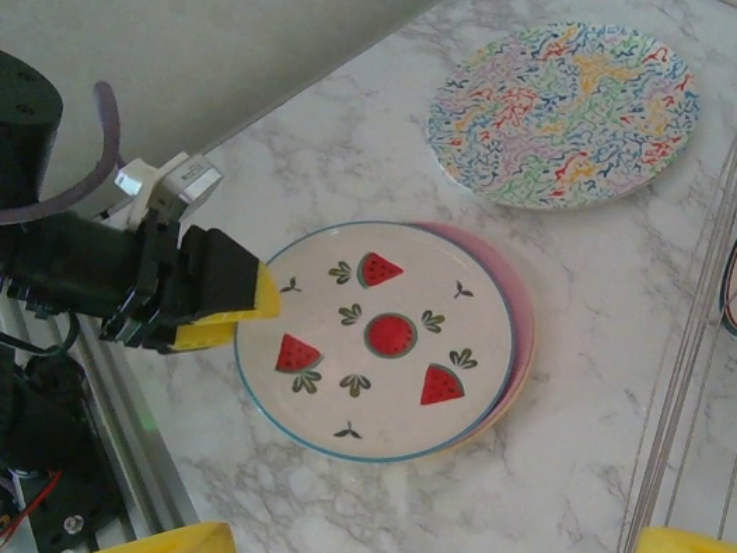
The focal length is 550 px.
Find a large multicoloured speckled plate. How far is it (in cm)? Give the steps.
Position in the image: (563, 115)
Edge pixels: (428, 128), (697, 103)
Size in the image = √((697 - 428)² + (128 - 103)²) = 270 px
Physical size ≈ 25.0 cm
Distance from the camera = focal length × physical size / size in the image = 550 × 25.0 / 270 = 50.9 cm
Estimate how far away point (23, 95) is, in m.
0.25
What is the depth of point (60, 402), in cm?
46.8
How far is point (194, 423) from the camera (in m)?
0.47
